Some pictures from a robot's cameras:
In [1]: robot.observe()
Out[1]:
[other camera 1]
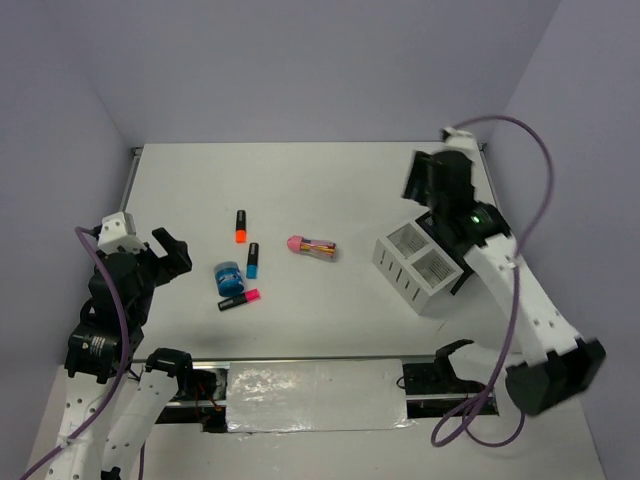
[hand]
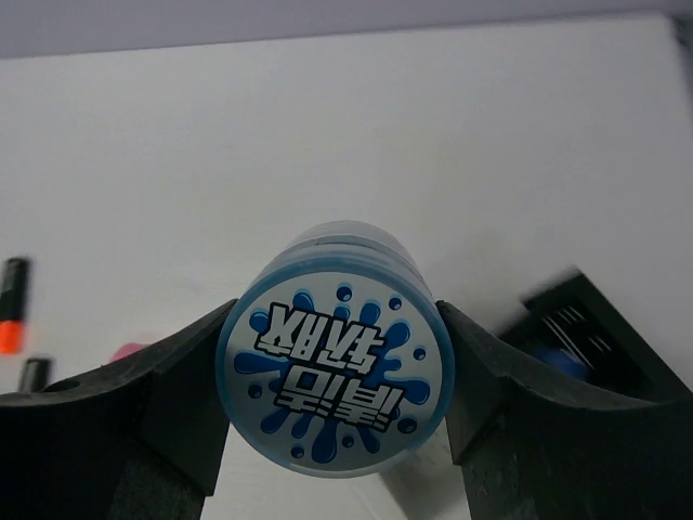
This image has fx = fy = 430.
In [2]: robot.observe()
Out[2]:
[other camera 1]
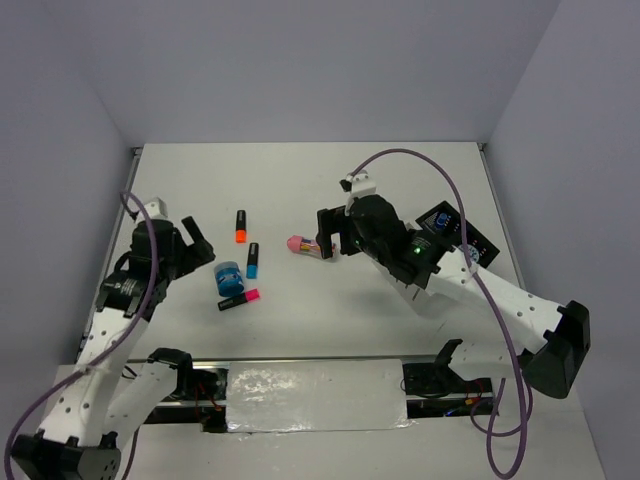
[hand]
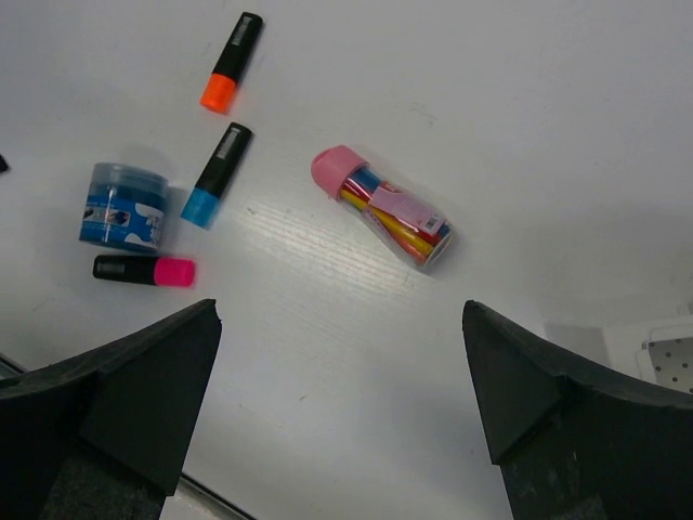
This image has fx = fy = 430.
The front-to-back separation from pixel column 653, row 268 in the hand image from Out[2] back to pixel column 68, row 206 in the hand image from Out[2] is four inches.
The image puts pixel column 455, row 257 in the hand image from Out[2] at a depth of fourteen inches.
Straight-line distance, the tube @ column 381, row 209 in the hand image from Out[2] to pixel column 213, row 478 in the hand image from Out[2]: eleven inches.
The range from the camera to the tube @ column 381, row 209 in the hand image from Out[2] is thirteen inches.
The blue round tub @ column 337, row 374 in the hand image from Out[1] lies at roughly four inches from the camera.
